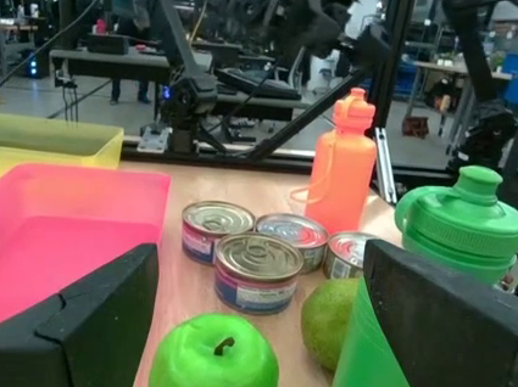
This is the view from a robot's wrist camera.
Which direction along each gripper axis, and how far, to get the fingertips on the green apple at <213, 362> (cm)?
1.6 to the left, 11.1 down, 7.5 forward
Measure how far the green bottle at <462, 229> is from the gripper's fingertips. Answer in cm. Digits only.
11.2
